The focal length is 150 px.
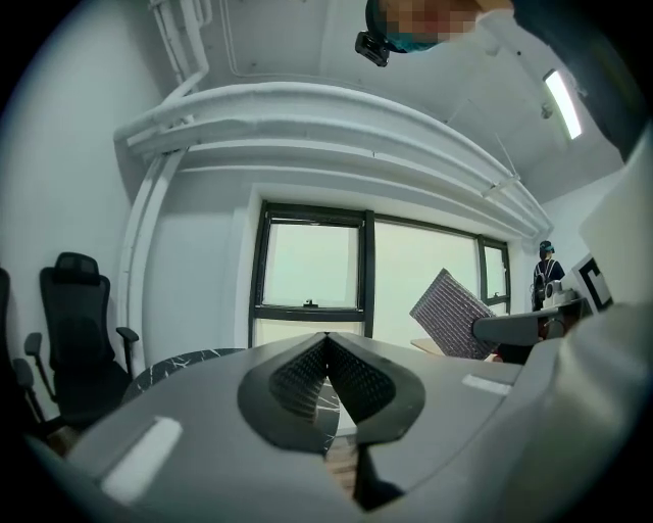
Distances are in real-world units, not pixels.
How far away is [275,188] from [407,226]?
1.264 m

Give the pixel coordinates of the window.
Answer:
[312, 267]

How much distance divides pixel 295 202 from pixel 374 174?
0.693 meters

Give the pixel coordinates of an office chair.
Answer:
(66, 328)

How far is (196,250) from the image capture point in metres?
0.862

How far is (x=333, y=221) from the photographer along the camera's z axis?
1.286 metres

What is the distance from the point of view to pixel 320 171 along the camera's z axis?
1049 mm

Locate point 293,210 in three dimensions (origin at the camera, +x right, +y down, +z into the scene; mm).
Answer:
(-265, -400, 1262)

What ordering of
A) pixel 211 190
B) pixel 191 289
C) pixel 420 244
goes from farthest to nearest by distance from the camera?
pixel 420 244 > pixel 211 190 > pixel 191 289

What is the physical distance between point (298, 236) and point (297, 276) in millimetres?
341

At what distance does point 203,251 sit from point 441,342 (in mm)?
1201

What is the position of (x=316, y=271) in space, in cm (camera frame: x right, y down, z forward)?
(-6.5, 11.2, 129.2)

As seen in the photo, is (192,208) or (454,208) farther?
(454,208)

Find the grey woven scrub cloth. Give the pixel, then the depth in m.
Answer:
(451, 315), 0.164 m

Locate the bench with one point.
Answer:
[184, 363]

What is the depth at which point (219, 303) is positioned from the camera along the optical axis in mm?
827

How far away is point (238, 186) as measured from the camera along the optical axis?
3.170 feet

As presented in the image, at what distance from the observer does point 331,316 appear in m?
1.179

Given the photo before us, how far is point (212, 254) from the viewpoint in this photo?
0.871 meters

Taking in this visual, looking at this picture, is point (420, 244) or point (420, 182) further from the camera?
point (420, 244)

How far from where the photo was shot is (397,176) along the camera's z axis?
1.116 m
